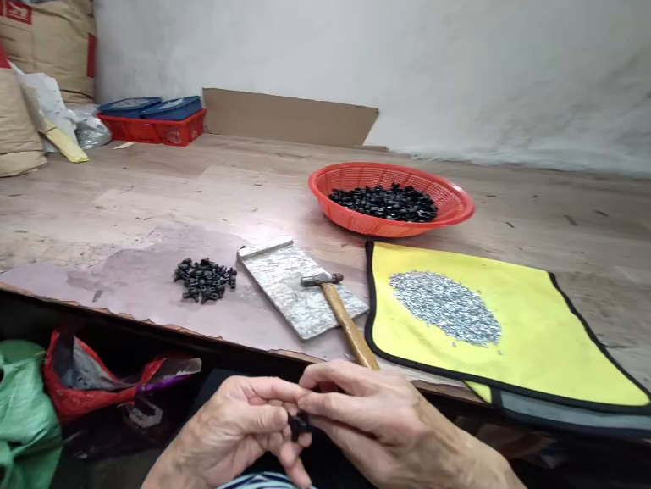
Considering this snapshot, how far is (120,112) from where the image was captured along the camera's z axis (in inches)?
27.69

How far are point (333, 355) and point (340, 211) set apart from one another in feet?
0.995

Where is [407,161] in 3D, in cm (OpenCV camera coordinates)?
(25.3, -36.0, 96.3)

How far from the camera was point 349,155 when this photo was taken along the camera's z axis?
0.951 metres

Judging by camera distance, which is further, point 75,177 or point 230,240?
point 75,177

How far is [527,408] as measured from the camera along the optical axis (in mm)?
372

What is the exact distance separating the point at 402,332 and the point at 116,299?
0.409 meters

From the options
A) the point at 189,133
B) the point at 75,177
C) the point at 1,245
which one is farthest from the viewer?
the point at 189,133

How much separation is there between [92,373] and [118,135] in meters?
0.978

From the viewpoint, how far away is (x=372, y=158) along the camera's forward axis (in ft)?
3.141

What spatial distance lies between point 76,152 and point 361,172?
0.829 meters

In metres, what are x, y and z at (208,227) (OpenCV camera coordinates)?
(-0.236, -0.046, 0.504)

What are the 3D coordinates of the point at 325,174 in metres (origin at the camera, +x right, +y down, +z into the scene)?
(-0.002, -0.211, 0.620)

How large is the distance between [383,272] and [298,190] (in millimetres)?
358

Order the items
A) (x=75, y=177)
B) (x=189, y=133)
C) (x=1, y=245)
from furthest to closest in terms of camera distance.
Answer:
(x=189, y=133), (x=75, y=177), (x=1, y=245)

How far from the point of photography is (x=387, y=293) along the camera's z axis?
0.451 m

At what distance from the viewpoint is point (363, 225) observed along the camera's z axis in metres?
0.513

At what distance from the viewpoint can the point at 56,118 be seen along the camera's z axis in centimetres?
59.3

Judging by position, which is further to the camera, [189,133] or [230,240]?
[189,133]

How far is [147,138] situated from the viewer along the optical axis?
790 mm

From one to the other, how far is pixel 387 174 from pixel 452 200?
0.160 metres

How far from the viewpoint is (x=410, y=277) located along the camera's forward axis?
1.608 ft

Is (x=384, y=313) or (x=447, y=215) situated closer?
(x=384, y=313)
